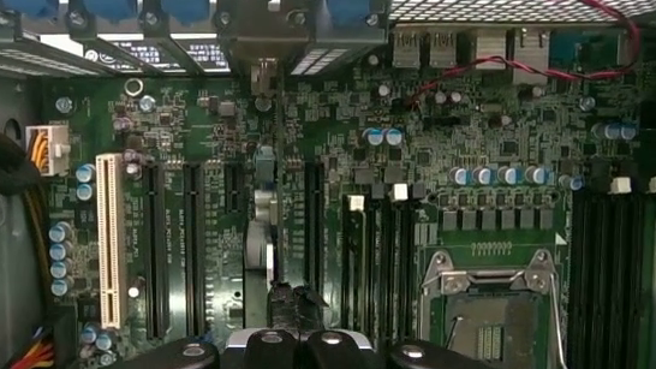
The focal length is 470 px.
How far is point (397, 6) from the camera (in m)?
0.181
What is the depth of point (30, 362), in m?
0.207
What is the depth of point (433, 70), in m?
0.241
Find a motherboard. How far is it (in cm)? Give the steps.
Position in the image: (428, 215)
Opposite edges: (51, 194), (643, 218)
Apparent span = √((643 − 51)² + (218 − 194)²) = 592 px
Actual span ≈ 31.0 cm
Depth = focal length × actual span / apparent span = 470 × 31.0 / 592 = 24.6 cm
